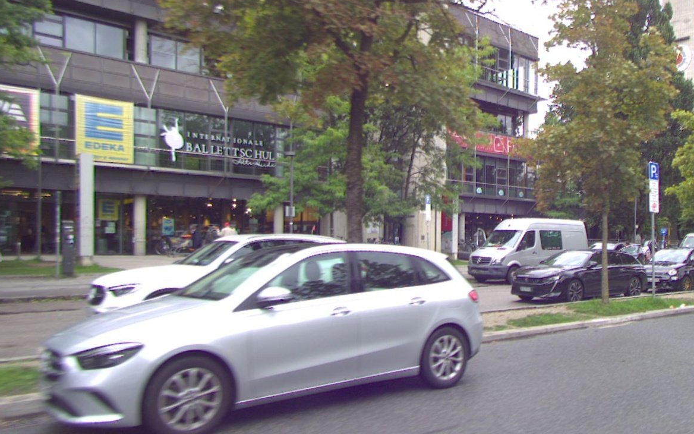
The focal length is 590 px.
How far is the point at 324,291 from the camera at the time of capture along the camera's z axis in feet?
21.2

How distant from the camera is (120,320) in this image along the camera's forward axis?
5.03 metres

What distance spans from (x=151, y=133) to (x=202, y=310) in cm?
2894

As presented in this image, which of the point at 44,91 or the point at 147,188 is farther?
the point at 147,188

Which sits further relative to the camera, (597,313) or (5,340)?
(597,313)

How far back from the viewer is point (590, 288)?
1487cm

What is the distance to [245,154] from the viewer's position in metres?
41.1

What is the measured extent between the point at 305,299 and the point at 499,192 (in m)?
43.2

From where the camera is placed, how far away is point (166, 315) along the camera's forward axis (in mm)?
4960

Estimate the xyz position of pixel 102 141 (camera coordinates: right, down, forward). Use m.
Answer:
(-11.39, -3.39, 29.89)

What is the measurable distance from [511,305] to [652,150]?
109 ft

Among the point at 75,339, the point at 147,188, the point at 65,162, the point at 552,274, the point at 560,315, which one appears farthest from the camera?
the point at 147,188

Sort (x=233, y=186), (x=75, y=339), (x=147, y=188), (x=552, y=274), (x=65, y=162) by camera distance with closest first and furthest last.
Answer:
(x=75, y=339) < (x=552, y=274) < (x=65, y=162) < (x=147, y=188) < (x=233, y=186)

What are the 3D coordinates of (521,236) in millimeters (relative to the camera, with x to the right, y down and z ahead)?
(6738, 741, 22137)

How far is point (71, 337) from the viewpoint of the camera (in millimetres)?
4960

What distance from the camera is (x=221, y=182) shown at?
3386 cm

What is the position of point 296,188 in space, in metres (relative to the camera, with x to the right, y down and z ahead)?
(-2.15, -1.22, 26.79)

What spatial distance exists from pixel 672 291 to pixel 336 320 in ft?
46.9

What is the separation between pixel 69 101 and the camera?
29951mm

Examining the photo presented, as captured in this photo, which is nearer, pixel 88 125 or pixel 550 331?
pixel 550 331

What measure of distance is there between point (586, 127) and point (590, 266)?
4652 millimetres

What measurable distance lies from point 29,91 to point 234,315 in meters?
27.2

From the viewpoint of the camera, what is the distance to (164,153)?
3295 cm
